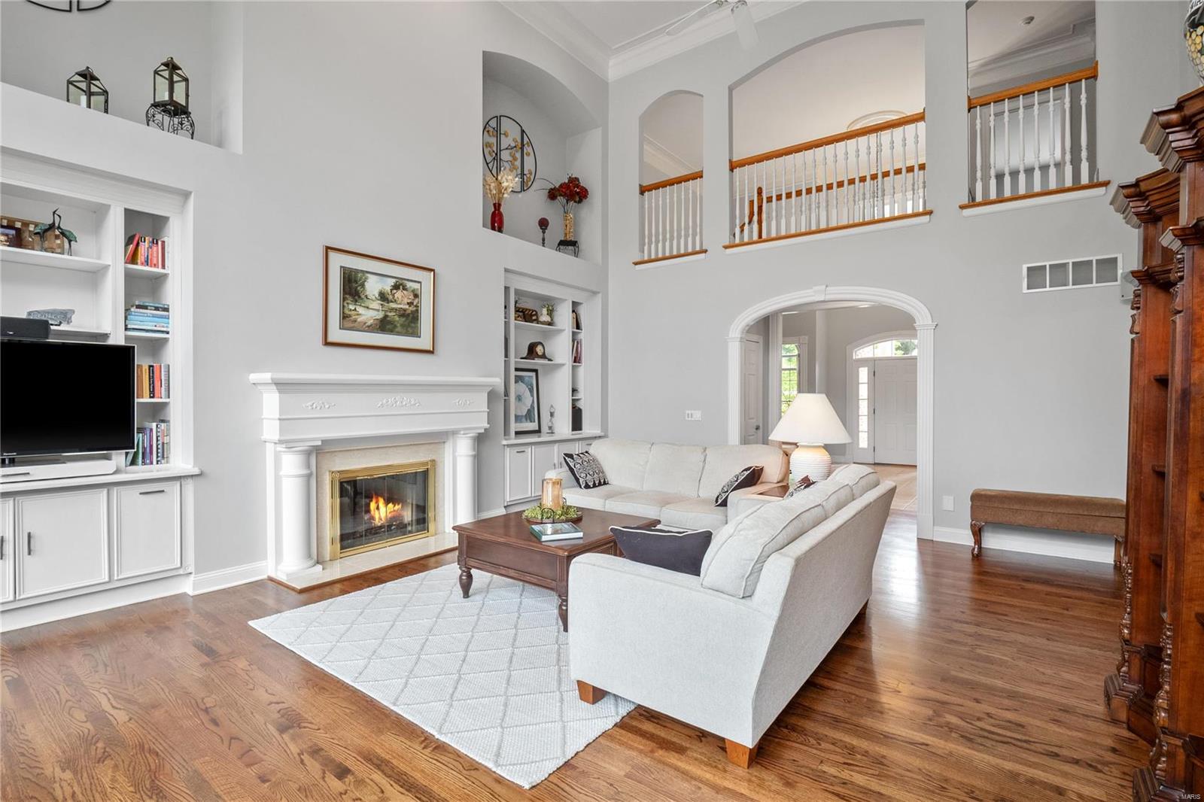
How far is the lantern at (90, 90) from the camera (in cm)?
328.8
